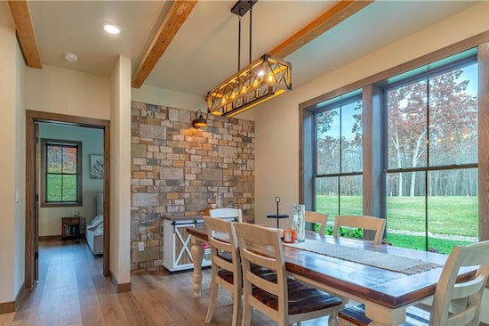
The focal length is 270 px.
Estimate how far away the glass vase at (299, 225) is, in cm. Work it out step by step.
Endpoints: (298, 204), (298, 241)
Actual size ≈ 31.8 cm
Size in the image = 241 - 204 = 37 px
Depth = focal length · actual size / size in the image = 270 · 31.8 / 37 = 232.1 cm
